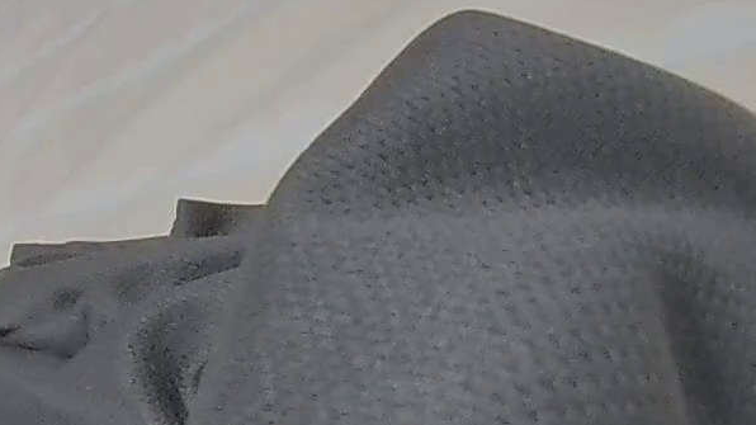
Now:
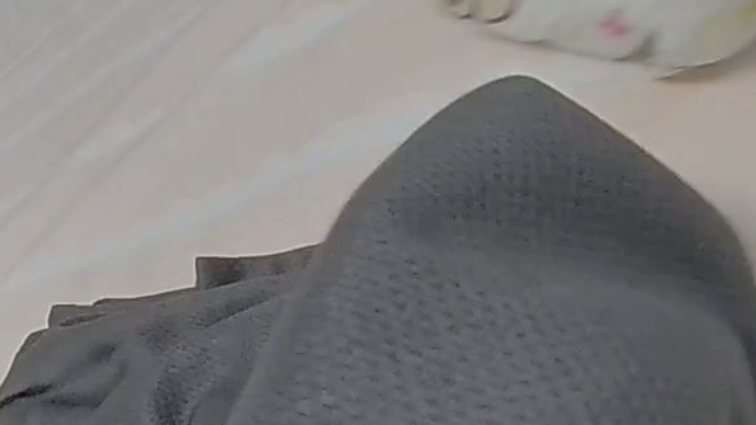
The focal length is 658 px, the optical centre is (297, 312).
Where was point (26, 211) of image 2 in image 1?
[215, 57]
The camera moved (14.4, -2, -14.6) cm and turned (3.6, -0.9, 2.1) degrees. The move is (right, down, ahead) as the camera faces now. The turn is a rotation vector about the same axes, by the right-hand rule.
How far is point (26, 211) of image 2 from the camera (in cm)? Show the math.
Same point in image 1: (215, 57)
Lens distortion: too large to triangulate
Depth by eye ≈ 40.8 cm
